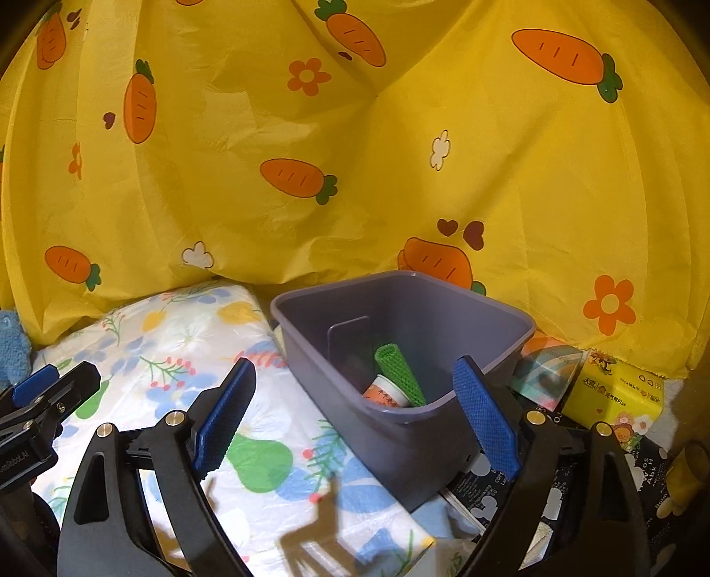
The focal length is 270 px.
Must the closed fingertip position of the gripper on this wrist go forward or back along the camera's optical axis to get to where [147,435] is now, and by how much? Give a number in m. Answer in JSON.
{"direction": "back", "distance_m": 0.072}

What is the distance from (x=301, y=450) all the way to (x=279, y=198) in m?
0.476

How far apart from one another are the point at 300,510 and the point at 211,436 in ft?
0.522

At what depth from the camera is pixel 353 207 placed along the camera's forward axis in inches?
23.22

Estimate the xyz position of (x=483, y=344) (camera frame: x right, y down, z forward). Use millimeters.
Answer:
(170, 69, 326)

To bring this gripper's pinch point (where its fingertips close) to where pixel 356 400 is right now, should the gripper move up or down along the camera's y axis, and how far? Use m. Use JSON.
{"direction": "down", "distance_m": 0.032}

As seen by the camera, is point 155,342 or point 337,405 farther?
point 155,342

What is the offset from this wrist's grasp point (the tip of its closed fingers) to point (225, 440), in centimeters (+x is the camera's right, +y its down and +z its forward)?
(-4.4, 1.3, -5.5)

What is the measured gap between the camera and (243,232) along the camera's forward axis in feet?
1.685

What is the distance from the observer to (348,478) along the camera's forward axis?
18.9cm

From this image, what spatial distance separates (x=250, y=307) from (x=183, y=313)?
0.416ft

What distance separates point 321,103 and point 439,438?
57.6cm

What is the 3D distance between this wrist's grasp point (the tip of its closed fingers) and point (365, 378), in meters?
0.323

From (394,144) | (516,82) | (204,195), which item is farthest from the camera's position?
(394,144)

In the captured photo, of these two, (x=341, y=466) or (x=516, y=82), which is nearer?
(x=341, y=466)

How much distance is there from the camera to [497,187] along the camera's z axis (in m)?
0.346

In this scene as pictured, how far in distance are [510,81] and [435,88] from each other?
0.144 m

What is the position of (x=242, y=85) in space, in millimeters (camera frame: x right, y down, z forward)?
(-219, -409, 398)

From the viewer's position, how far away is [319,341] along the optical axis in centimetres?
36.9

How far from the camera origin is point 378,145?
51.4cm

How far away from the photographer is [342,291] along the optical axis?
37.0 centimetres

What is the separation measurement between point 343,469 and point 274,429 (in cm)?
8.2

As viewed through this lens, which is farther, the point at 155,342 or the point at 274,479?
the point at 155,342

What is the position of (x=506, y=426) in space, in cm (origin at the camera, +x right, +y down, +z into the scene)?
(4.6, 4.0, 6.5)

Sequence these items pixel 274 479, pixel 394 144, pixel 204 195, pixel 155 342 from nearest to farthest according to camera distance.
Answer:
pixel 274 479
pixel 155 342
pixel 204 195
pixel 394 144

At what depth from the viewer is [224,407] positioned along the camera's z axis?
7.8 cm

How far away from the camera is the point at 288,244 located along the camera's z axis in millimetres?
577
